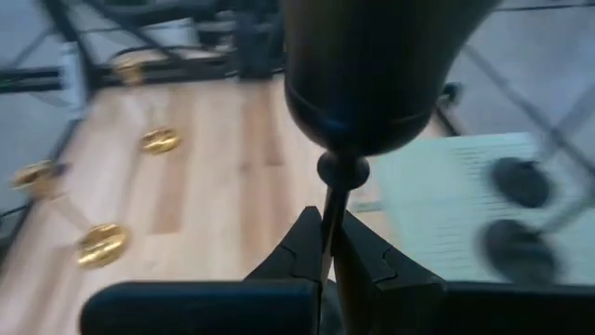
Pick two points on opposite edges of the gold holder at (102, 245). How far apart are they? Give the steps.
True size ≈ 16.1 cm
Opposite edges: (24, 169), (116, 260)
Size in pixels = √((116 - 24)² + (260 - 169)²) = 129 px
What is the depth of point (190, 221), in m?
0.450
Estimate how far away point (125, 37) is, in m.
0.744
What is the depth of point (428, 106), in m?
0.070
